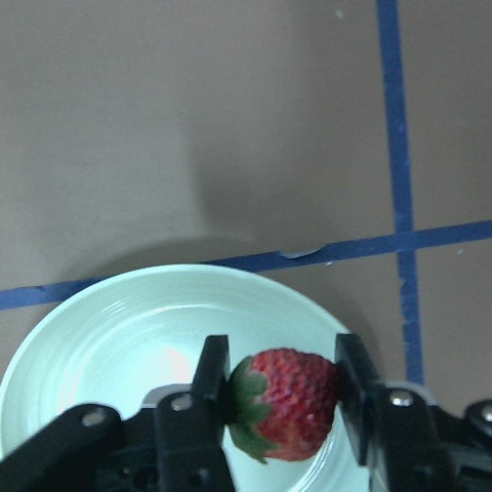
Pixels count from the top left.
(1) I'm about to grab the strawberry. How wide is it (centimetres)?
Solution: Approximately 2.9 centimeters
(2) nearer the camera? the plate or the strawberry
Solution: The strawberry
(3) Straight-line distance, the plate @ (124, 338) to the strawberry @ (284, 388) (centimetres)?
Solution: Approximately 12.8 centimeters
